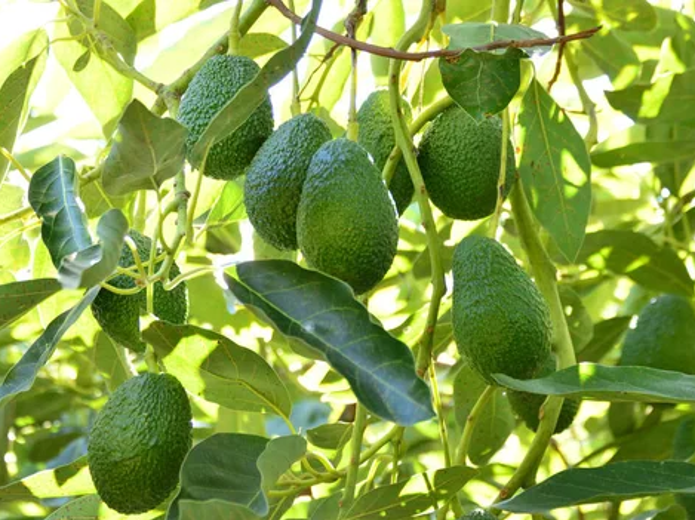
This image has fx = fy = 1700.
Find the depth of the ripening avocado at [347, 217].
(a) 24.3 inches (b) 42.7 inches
(b)
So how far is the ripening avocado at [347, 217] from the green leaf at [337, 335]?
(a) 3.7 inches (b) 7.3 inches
(a)
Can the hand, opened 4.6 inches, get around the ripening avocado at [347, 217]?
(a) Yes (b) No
(a)
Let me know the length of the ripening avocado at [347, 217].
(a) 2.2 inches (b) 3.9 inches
(b)
